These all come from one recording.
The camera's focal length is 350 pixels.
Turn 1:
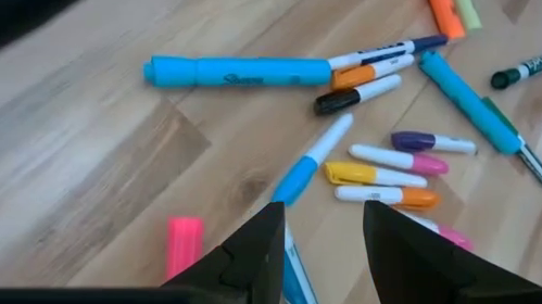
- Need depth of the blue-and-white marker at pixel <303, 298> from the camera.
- 199 mm
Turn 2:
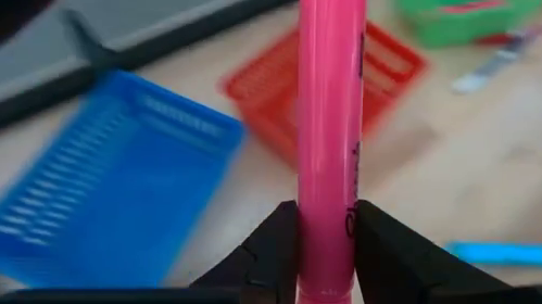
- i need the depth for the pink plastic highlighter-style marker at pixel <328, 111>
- 88 mm
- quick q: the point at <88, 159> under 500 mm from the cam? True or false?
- True
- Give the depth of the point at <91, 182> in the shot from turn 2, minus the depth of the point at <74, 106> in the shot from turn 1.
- 88 mm
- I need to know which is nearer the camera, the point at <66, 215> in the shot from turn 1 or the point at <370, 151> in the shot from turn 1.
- The point at <66, 215> in the shot from turn 1
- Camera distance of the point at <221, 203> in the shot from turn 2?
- 293 mm
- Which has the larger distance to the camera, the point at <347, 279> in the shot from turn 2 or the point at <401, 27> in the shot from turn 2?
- The point at <401, 27> in the shot from turn 2
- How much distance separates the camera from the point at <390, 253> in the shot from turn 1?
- 83 mm
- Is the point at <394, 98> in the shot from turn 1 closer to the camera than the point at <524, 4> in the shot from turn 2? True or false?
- True
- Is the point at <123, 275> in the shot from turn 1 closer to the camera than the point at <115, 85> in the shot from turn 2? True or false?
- True
